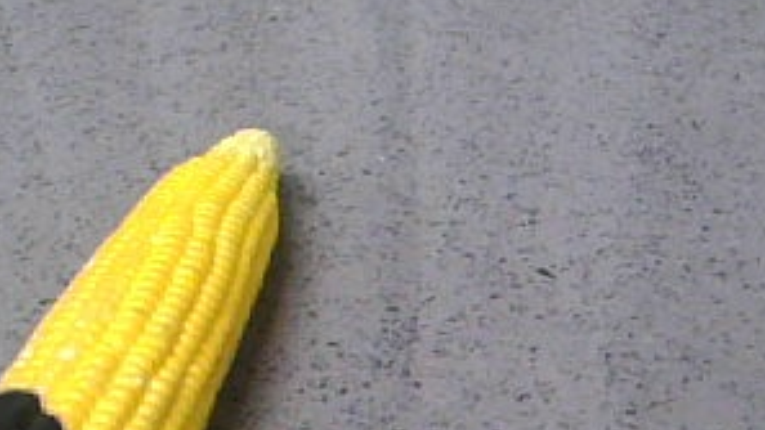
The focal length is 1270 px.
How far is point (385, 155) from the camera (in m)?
0.45
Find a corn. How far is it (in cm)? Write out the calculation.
Location: (130, 354)
Opposite edges: (37, 328), (210, 406)
Size in pixels = √((210 − 37)² + (406 − 328)²) = 190 px
Real size ≈ 4.8 cm
Depth = focal length × real size ÷ size in pixels = 1270 × 4.8 ÷ 190 = 32.1 cm
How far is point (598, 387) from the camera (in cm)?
35.8
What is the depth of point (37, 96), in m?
0.48
